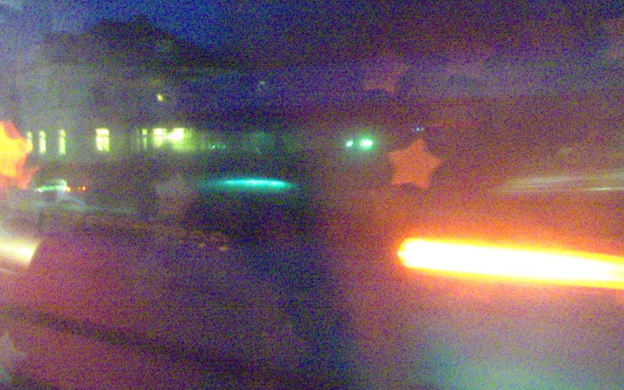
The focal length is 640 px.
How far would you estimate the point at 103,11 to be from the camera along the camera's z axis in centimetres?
247

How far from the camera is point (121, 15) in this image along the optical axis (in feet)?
7.62

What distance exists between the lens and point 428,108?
2165mm

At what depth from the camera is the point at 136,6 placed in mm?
2418
